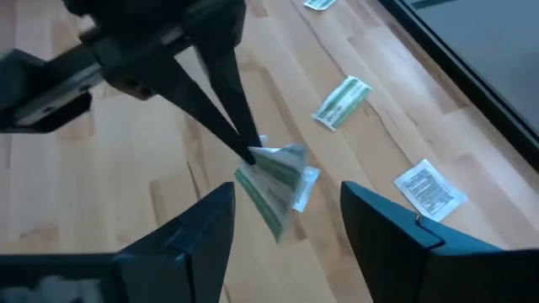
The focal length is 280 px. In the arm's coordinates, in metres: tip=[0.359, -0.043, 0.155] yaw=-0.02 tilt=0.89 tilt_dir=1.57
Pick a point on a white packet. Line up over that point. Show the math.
White packet: pixel (429, 188)
Going straight down, the gripper lands at: (294, 196)
Error right in the image ~ 0.159 m
Error up in the image ~ 0.071 m
Image right, in the arm's axes = (cos(yaw), sin(yaw)) = (cos(-0.02), sin(-0.02)) = (1.000, -0.020)
Image up, in the arm's axes = (-sin(yaw), cos(yaw)) = (0.020, 1.000)
Move = error right * image right + error up * image up = 0.159 * (1.000, -0.020) + 0.071 * (0.020, 1.000) = (0.160, 0.068) m
New position = tip + move = (0.359, -0.043) + (0.160, 0.068) = (0.519, 0.025) m
Length of the move = sqrt(0.160**2 + 0.068**2) = 0.174 m
Lined up before moving (within 0.02 m)? 0.174 >= 0.02, so no
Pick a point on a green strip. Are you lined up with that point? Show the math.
Green strip: pixel (342, 103)
Going straight down, the gripper lands at: (294, 196)
Error right in the image ~ 0.077 m
Error up in the image ~ 0.183 m
Image right, in the arm's axes = (cos(yaw), sin(yaw)) = (cos(-0.02), sin(-0.02)) = (1.000, -0.020)
Image up, in the arm's axes = (-sin(yaw), cos(yaw)) = (0.020, 1.000)
Move = error right * image right + error up * image up = 0.077 * (1.000, -0.020) + 0.183 * (0.020, 1.000) = (0.081, 0.181) m
New position = tip + move = (0.359, -0.043) + (0.081, 0.181) = (0.440, 0.138) m
Length of the move = sqrt(0.081**2 + 0.181**2) = 0.198 m
Lined up (within 0.02 m)? 0.198 >= 0.02, so no
